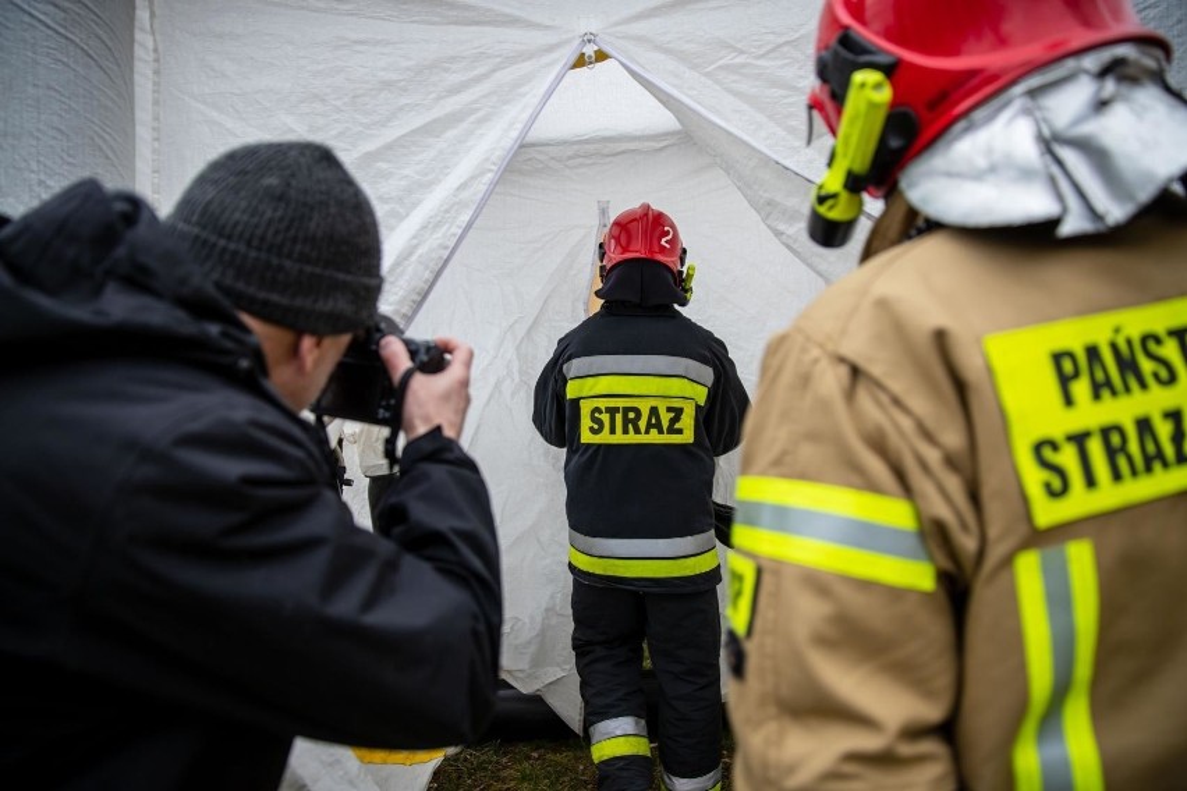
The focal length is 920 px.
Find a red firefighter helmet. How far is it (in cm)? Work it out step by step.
Location: (642, 238)
Endpoints: (606, 237), (683, 244)
Span in pixels = sqrt((683 - 606)^2 + (244 - 237)^2) = 77 px
Real span: about 21.5 cm
Distance = focal length * real span / span in pixels = 920 * 21.5 / 77 = 256.9 cm
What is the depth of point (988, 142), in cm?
95.2
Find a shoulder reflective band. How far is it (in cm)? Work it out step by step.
Location: (833, 531)
Endpoints: (737, 504), (934, 564)
Span in pixels = sqrt((934 - 737)^2 + (564 - 504)^2) = 206 px
Real span: about 20.5 cm
Distance = focal length * real span / span in pixels = 920 * 20.5 / 206 = 91.6 cm
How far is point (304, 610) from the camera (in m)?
0.954
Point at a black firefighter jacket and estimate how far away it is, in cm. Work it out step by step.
Location: (641, 443)
Endpoints: (633, 304), (647, 588)
Span in pixels = sqrt((647 - 633)^2 + (588 - 304)^2) = 284 px
Real span: about 76.9 cm
Distance = focal length * real span / span in pixels = 920 * 76.9 / 284 = 249.1 cm
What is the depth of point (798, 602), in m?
0.912
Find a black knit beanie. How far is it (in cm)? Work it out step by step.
Location: (284, 237)
Endpoints: (201, 173), (374, 304)
Span in pixels = sqrt((374 - 201)^2 + (304 - 173)^2) = 217 px
Real span: about 25.7 cm
Distance = focal length * real span / span in pixels = 920 * 25.7 / 217 = 109.0 cm
